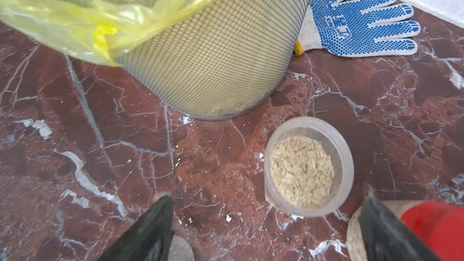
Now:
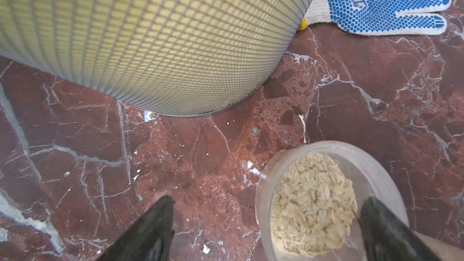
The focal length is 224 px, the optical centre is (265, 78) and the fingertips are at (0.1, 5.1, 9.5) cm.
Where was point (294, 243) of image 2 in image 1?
[291, 203]
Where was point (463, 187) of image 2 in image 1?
[437, 175]
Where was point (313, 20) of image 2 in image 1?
[308, 47]
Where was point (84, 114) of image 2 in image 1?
[141, 119]
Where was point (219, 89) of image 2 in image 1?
[237, 95]
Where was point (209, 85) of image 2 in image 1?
[229, 92]
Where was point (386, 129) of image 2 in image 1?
[369, 129]
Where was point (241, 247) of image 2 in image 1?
[255, 217]
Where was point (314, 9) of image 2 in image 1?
[308, 39]
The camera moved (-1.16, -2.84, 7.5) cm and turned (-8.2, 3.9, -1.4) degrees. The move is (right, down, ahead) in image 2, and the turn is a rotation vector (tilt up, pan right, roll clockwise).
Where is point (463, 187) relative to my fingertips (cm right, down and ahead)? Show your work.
Match in image 1: (437, 175)
Lens distortion: small
Without the rotation = (437, 175) rotated by (8.2, -3.9, 1.4) degrees = (405, 139)
Shift in x = 405 - 463 = -58 px
Pixels from centre = 405 - 265 = 140 px
Depth = (focal length * move right - pixels from centre * move ahead) / shift = (224 * (-1.16) - 140 * 7.5) / (-58) = (-259.84 - 1050) / (-58) = -1309.84 / (-58) = 22.6 cm
Right of the camera: about 20.1 cm
Down from the camera: about 10.3 cm
Offset = (right, down, depth) - fingertips = (20.1, 10.3, 22.6) - (0.1, 5.1, 9.5) = (20.0, 5.2, 13.1) cm
Between the fingers? no
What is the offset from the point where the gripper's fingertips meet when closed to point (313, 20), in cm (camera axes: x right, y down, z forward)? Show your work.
Match in image 1: (308, 47)
Lens distortion: small
Without the rotation = (308, 47) rotated by (8.2, -3.9, 1.4) degrees = (295, 15)
Shift in x = 295 - 313 = -18 px
Pixels from centre = 295 - 265 = 30 px
Depth = (focal length * move right - pixels from centre * move ahead) / shift = (224 * (-1.16) - 30 * 7.5) / (-18) = (-259.84 - 225) / (-18) = -484.84 / (-18) = 26.9 cm
Right of the camera: about 5.8 cm
Down from the camera: about -6.6 cm
Offset = (right, down, depth) - fingertips = (5.8, -6.6, 26.9) - (0.1, 5.1, 9.5) = (5.7, -11.7, 17.4) cm
Between the fingers? no
